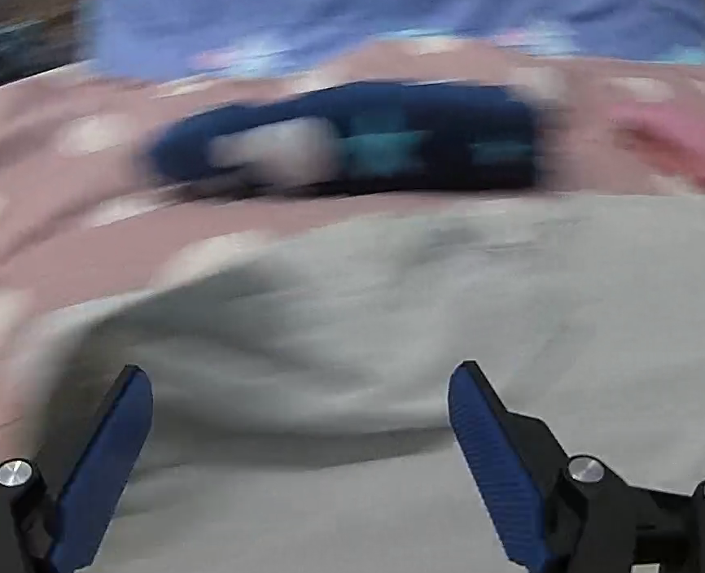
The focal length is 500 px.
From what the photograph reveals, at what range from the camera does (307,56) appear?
2.722 feet

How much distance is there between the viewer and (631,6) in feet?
2.81

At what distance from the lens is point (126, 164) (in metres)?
0.48

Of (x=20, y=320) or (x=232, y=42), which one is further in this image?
(x=232, y=42)

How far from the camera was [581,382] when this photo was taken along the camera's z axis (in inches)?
9.23

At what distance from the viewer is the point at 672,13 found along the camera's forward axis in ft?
2.80

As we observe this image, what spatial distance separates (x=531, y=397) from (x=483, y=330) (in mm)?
47

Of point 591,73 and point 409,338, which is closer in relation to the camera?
point 409,338

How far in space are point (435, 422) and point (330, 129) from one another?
0.859ft

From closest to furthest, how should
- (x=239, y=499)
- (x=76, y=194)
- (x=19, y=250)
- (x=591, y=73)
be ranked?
(x=239, y=499) → (x=19, y=250) → (x=76, y=194) → (x=591, y=73)

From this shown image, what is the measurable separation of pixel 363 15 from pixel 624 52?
0.56 meters

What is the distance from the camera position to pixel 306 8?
84.2 cm

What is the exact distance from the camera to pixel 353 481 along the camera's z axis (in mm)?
202

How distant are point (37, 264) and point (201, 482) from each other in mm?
260

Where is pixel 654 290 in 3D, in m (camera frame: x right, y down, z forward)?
(0.191, 0.007, 0.276)

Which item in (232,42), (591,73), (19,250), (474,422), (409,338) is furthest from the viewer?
(232,42)

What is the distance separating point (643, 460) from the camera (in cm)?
19.9

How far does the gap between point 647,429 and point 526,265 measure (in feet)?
0.42

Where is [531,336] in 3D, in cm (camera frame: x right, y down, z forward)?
(9.6, 2.8, 25.8)

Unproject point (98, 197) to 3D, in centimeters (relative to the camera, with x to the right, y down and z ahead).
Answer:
(-24.4, -8.3, 43.2)

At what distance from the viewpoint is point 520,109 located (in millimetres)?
359

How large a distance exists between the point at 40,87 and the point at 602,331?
0.67 meters

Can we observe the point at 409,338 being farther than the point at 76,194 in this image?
No
